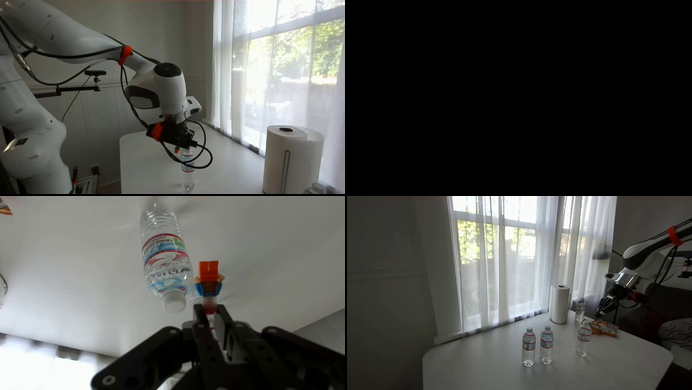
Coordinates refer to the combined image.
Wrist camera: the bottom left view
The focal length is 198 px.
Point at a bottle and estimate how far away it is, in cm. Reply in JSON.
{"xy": [166, 255], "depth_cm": 24.0}
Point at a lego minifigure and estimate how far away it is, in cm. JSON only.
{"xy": [208, 276], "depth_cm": 16.3}
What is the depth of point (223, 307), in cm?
15.9
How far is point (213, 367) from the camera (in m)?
0.083
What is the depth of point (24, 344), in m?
0.578
